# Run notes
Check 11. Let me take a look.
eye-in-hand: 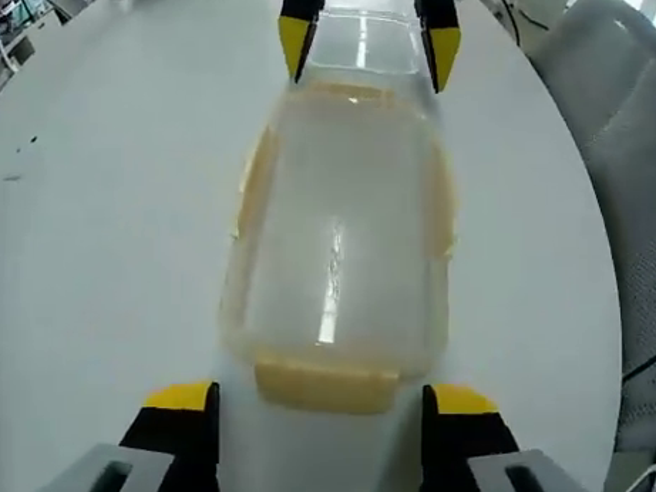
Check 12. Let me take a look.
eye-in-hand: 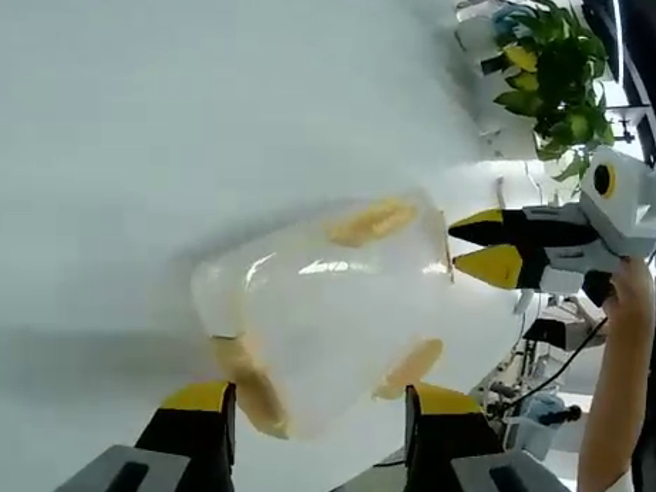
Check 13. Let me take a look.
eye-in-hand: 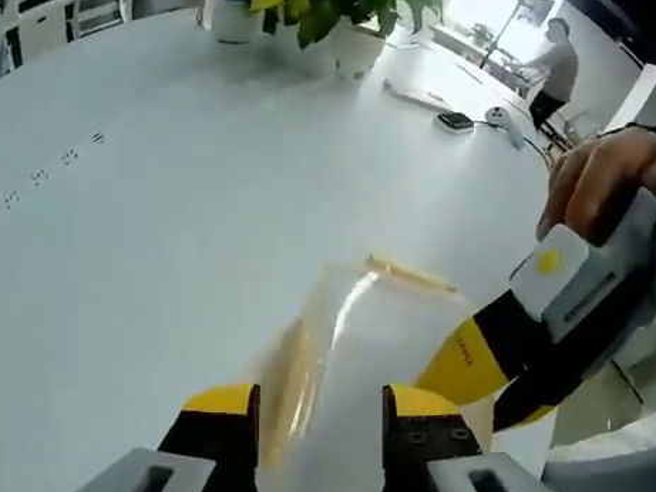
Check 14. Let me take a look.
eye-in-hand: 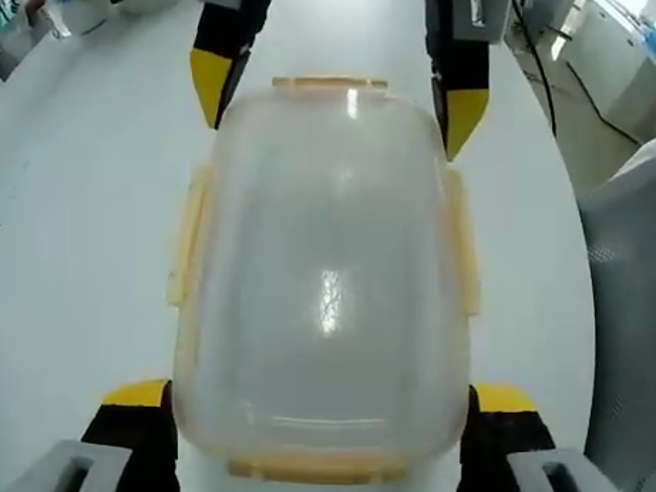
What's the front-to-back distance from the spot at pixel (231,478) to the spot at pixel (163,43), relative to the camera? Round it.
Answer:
15 centimeters
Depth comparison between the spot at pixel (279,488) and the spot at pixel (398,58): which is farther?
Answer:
the spot at pixel (398,58)
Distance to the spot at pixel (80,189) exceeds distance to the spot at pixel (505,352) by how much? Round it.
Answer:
5 centimeters
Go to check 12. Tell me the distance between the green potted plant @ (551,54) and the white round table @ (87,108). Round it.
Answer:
58 centimeters
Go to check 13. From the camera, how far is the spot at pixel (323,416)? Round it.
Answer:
18 centimeters
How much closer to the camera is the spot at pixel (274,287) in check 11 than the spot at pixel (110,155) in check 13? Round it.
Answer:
10 centimeters
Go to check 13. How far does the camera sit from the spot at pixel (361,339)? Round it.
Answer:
22 centimeters
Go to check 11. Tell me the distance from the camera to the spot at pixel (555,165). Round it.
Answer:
18 centimeters
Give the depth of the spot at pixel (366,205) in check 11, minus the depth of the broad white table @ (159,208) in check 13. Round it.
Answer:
-7 centimeters
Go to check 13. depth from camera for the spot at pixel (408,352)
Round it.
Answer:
22 centimeters
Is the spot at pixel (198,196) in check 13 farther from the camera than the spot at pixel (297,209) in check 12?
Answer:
yes
